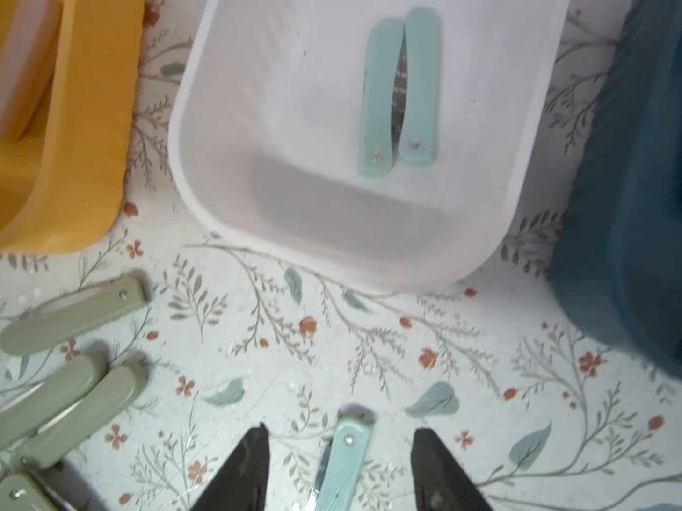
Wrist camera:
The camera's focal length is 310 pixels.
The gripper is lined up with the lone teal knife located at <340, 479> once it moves 0.1 centimetres to the left and 10.8 centimetres down.
